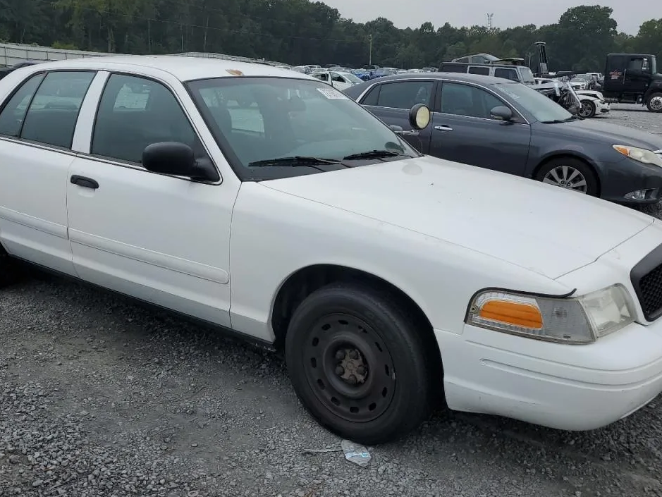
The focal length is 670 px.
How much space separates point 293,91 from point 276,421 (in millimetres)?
1922

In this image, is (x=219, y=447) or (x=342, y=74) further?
(x=342, y=74)

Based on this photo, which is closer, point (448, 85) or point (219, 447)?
point (219, 447)

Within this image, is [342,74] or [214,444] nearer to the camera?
[214,444]

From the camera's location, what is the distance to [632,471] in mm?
2879

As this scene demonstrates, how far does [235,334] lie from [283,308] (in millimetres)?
332

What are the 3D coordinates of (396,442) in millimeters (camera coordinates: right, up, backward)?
(290, -864, -2983)

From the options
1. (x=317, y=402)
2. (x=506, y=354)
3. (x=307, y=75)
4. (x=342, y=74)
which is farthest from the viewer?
(x=342, y=74)

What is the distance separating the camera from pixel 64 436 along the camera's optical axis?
2919mm

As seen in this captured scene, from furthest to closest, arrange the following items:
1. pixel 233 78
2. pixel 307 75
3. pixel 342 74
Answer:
pixel 342 74 → pixel 307 75 → pixel 233 78

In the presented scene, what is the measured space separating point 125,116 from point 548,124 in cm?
552

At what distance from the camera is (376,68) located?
232 ft

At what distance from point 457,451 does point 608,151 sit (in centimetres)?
540

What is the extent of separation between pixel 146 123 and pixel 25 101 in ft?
3.91

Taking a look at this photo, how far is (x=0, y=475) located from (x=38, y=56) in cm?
6058

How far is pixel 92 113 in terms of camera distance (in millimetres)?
3752

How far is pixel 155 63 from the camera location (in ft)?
12.5

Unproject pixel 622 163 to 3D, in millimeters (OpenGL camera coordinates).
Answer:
(3129, 910, -7313)

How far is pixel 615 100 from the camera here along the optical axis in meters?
29.5

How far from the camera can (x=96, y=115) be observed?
3.74 meters

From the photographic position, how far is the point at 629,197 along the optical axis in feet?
24.0

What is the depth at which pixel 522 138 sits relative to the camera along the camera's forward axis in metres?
7.61

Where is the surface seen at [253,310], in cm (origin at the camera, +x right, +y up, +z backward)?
(-37, -29, -313)
